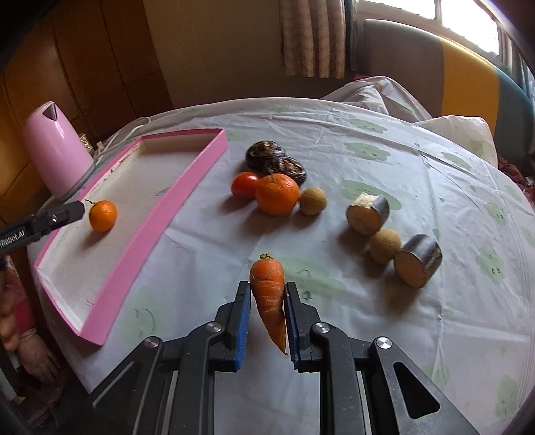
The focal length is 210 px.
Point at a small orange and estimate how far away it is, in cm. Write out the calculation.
Pixel: (277, 192)
Opposite edges: (258, 183), (294, 205)
Apparent size = √((294 − 258)² + (205 − 183)²) = 42 px
Actual size ≈ 3.7 cm
Depth = focal length × actual size / apparent size = 210 × 3.7 / 42 = 18.5 cm
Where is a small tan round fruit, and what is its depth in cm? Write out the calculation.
Pixel: (313, 201)
Opposite edges: (313, 187), (313, 215)
Apparent size = 215 − 187 = 28 px
Actual size ≈ 2.5 cm
Depth = focal length × actual size / apparent size = 210 × 2.5 / 28 = 18.8 cm
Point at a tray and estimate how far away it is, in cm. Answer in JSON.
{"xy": [147, 203], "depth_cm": 22.0}
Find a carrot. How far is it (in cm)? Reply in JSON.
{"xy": [266, 277], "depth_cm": 11.5}
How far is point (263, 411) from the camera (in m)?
0.092
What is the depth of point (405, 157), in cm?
23.3
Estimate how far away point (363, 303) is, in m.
0.130
